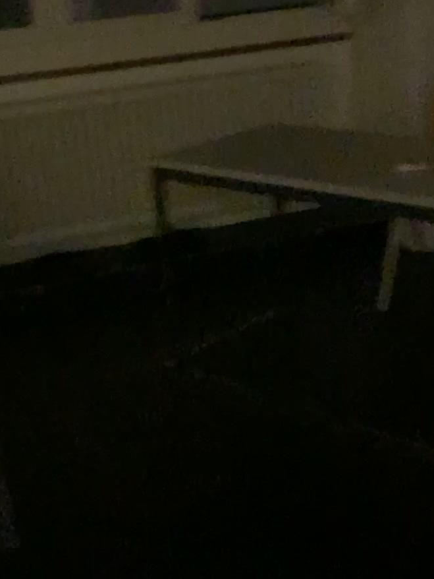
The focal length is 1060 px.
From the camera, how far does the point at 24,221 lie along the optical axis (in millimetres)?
4325

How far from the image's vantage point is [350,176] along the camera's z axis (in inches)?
116

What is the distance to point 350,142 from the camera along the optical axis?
3.38 metres

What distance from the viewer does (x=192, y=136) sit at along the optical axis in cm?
443

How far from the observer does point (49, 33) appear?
168 inches
